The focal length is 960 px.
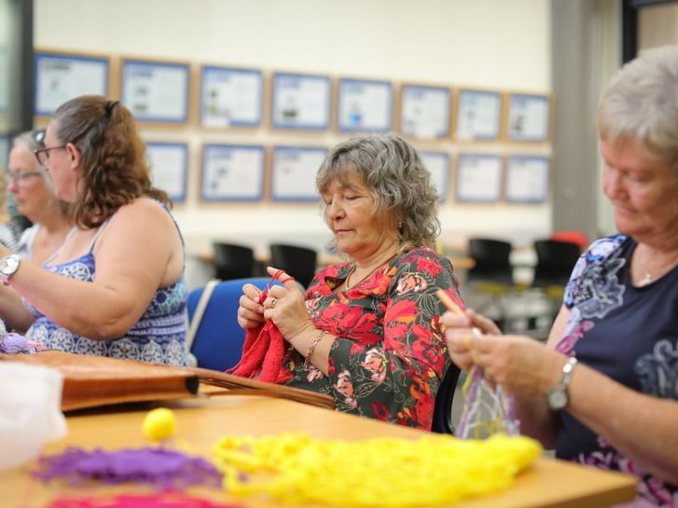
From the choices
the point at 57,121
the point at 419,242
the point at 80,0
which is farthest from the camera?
the point at 80,0

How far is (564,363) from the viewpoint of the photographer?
4.97 feet

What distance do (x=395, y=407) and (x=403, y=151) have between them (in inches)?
28.6

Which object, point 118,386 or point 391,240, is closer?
point 118,386

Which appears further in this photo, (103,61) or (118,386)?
(103,61)

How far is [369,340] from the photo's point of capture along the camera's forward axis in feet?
7.58

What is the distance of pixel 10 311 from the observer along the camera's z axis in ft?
9.67

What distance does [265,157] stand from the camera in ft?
24.8

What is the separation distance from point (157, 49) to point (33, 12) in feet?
4.18

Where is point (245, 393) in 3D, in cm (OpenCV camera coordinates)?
(-18, 27, 189)

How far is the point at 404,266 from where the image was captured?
2.30 meters

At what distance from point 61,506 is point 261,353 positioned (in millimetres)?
1218

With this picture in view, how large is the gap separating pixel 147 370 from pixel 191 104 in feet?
18.2

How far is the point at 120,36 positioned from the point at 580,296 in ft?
18.3

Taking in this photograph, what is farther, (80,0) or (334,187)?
(80,0)

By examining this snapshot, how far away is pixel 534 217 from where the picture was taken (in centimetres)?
935

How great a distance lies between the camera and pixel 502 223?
9.10 m

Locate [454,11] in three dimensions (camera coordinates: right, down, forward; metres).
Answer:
(1.03, -2.15, 8.53)

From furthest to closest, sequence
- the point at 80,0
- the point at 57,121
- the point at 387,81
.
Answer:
the point at 387,81 → the point at 80,0 → the point at 57,121

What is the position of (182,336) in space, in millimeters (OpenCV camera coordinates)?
(-488, 256, 2991)

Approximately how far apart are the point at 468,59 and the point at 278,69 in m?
2.07

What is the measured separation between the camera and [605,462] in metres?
1.67

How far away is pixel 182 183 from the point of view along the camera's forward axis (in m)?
7.12
